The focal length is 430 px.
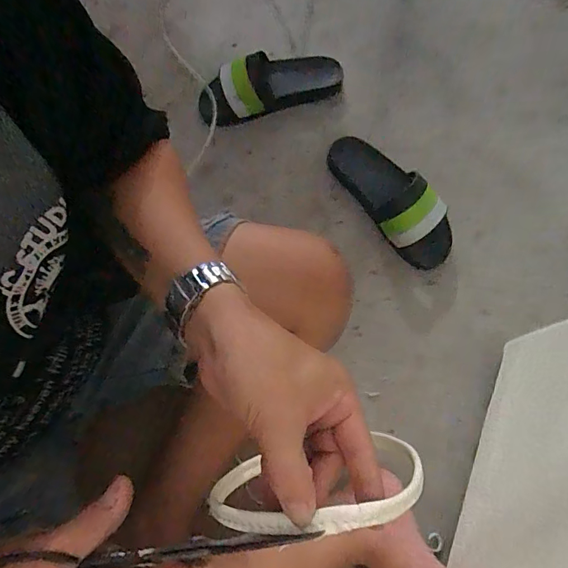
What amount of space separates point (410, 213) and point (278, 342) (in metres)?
0.468

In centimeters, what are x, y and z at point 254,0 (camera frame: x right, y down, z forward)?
(-5.6, -54.1, 82.6)

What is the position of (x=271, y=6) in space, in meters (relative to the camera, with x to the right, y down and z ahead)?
(-0.023, -0.520, 0.809)

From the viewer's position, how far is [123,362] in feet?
1.676

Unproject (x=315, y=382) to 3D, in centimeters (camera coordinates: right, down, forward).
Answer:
(1.9, 6.0, 26.3)

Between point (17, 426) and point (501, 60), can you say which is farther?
point (501, 60)

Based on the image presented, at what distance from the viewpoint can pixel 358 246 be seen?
0.679 meters

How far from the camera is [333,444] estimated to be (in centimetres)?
28.3

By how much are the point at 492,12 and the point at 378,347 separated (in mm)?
709

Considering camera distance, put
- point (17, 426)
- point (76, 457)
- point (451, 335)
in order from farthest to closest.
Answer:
point (451, 335) → point (76, 457) → point (17, 426)

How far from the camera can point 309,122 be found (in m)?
0.773

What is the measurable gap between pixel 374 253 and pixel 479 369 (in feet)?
0.751

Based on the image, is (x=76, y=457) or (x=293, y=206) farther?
(x=293, y=206)

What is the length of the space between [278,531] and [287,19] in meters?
0.854

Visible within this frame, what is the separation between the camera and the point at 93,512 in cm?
26.5

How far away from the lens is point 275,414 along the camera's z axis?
250mm

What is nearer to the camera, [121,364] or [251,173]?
[121,364]

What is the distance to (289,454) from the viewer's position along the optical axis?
251 mm

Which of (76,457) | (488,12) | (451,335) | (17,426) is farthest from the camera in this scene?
(488,12)

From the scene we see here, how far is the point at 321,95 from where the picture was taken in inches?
29.96

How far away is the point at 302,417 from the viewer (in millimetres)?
254

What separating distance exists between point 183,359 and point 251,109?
17.82 inches

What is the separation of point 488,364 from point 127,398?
19.52 inches
